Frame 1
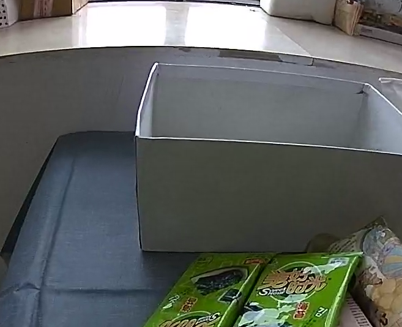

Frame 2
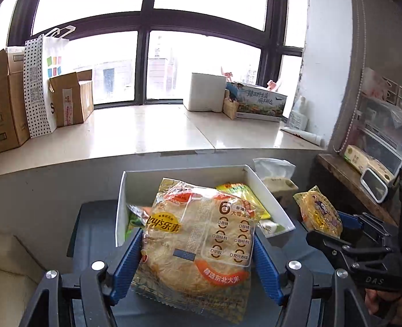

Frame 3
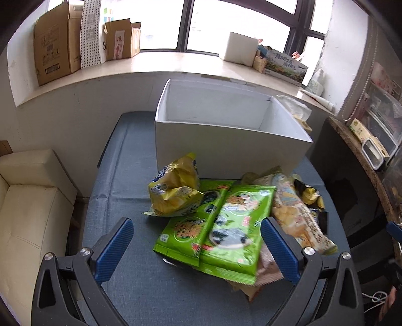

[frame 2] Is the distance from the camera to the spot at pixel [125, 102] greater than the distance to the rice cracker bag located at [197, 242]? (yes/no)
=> yes
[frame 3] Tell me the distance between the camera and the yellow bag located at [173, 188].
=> ~8.1 inches
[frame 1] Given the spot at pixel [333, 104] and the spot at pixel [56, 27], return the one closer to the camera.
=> the spot at pixel [333, 104]
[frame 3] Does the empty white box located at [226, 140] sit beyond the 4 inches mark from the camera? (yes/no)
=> yes
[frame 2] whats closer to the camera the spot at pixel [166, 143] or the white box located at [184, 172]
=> the white box located at [184, 172]
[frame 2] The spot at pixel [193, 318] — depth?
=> ~8.3 inches
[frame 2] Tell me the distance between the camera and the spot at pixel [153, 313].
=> ~8.2 inches
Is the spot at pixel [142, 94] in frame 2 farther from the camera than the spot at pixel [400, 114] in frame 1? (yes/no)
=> yes
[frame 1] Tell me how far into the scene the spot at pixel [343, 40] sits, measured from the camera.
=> ~28.3 inches
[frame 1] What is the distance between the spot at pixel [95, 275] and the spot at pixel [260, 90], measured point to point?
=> ~12.1 inches
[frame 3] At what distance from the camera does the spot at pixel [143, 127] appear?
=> ~14.9 inches
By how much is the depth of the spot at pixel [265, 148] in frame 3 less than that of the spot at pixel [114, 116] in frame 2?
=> 16.1 inches
